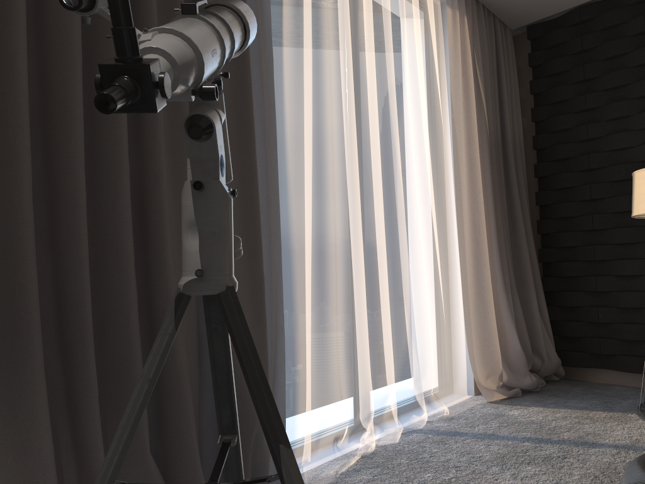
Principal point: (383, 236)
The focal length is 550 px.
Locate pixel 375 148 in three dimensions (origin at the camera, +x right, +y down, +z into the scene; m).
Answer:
(-0.03, -0.40, 2.51)

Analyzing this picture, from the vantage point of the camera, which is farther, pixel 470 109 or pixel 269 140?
pixel 470 109

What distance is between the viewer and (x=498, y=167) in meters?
3.58

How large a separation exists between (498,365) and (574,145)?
1.56 m

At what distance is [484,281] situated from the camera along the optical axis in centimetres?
326

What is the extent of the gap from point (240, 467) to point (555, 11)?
11.9 feet

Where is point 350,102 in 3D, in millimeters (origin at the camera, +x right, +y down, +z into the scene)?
(-141, -576, 2382)

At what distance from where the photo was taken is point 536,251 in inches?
156

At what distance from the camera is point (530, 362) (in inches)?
138

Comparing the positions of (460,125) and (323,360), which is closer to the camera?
(323,360)

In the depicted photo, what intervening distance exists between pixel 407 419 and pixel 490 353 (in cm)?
78

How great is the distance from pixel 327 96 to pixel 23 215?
1.31 m

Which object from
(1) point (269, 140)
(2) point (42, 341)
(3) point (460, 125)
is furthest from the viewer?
(3) point (460, 125)

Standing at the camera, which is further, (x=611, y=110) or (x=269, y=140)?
(x=611, y=110)

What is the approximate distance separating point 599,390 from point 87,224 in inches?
120

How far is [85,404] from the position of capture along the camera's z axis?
4.27 ft

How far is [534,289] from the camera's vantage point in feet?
11.8

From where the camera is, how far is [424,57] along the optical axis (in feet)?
10.1

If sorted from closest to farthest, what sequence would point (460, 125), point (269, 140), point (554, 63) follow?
point (269, 140)
point (460, 125)
point (554, 63)

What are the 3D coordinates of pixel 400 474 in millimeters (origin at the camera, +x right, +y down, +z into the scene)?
(65, 898, 2089)

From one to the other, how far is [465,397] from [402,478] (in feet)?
4.07

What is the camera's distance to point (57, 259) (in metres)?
1.34

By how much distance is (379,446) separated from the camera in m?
2.44
